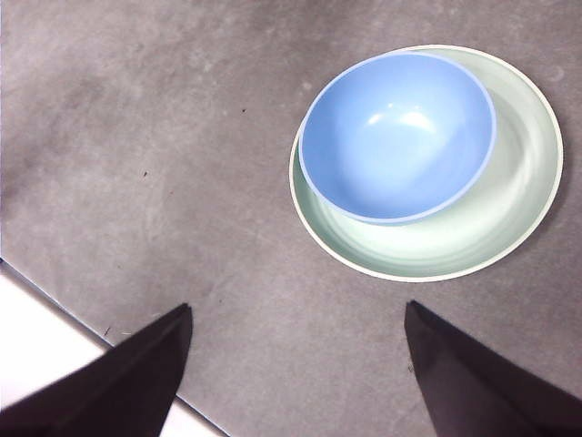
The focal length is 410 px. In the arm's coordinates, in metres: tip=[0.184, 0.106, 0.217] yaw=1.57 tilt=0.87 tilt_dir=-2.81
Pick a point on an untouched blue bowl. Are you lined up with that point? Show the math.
Untouched blue bowl: at (396, 138)
Where the gripper would land if it went straight down: (395, 370)
Offset right in the image: about 0.019 m
Offset up in the image: about 0.187 m
Image right, in the arm's axes = (cos(yaw), sin(yaw)) = (cos(1.57), sin(1.57)) = (0.001, 1.000)
Image up, in the arm's axes = (-sin(yaw), cos(yaw)) = (-1.000, 0.001)
Move = offset right * image right + offset up * image up = 0.019 * (0.001, 1.000) + 0.187 * (-1.000, 0.001) = (-0.187, 0.019) m
New position = tip + move = (0.184, 0.106) + (-0.187, 0.019) = (-0.003, 0.125) m
Distance to move = sqrt((-0.187)^2 + 0.019^2) = 0.188 m
Lined up (within 0.02 m)? 0.188 >= 0.02, so no
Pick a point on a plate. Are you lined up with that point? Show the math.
Plate: at (471, 234)
Where the gripper would land if it went straight down: (395, 370)
Offset right in the image: about 0.064 m
Offset up in the image: about 0.093 m
Image right, in the arm's axes = (cos(yaw), sin(yaw)) = (cos(1.57), sin(1.57)) = (0.001, 1.000)
Image up, in the arm's axes = (-sin(yaw), cos(yaw)) = (-1.000, 0.001)
Move = offset right * image right + offset up * image up = 0.064 * (0.001, 1.000) + 0.093 * (-1.000, 0.001) = (-0.093, 0.064) m
New position = tip + move = (0.184, 0.106) + (-0.093, 0.064) = (0.091, 0.170) m
Distance to move = sqrt((-0.093)^2 + 0.064^2) = 0.113 m
Lined up (within 0.02 m)? 0.113 >= 0.02, so no
